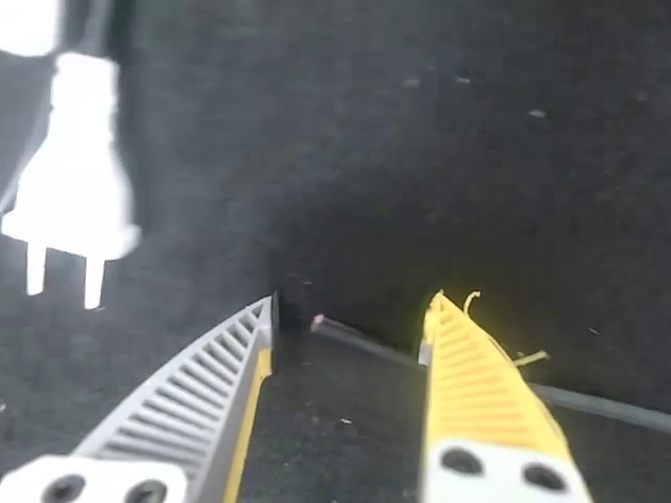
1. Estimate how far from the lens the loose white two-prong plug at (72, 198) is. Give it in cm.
9.7 cm.
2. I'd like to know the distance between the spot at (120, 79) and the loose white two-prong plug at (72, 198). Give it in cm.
2.7 cm.
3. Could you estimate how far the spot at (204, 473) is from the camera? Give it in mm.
74 mm.
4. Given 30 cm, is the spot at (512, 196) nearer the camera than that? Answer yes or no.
Yes.
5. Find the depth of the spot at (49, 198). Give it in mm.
97 mm.
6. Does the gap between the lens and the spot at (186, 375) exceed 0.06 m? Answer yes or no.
Yes.
